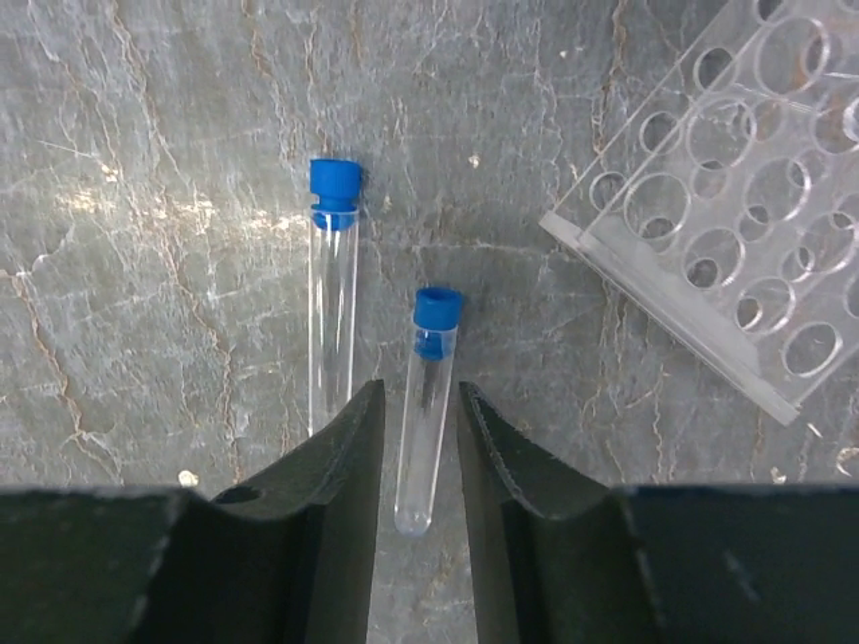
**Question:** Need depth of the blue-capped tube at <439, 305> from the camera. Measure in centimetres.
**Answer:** Somewhere near 14.2 cm.

